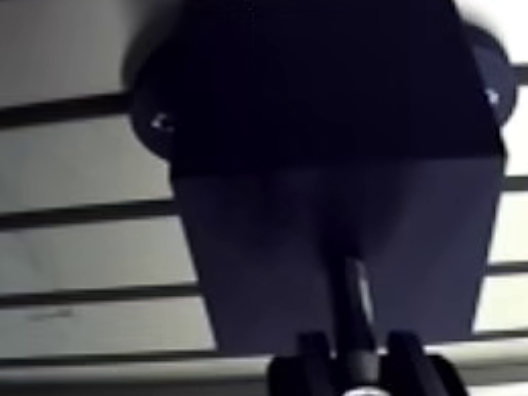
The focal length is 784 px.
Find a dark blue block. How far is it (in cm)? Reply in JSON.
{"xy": [327, 122], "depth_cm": 17.2}
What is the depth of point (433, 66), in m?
0.178
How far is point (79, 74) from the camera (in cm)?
23.3
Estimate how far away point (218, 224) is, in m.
0.179
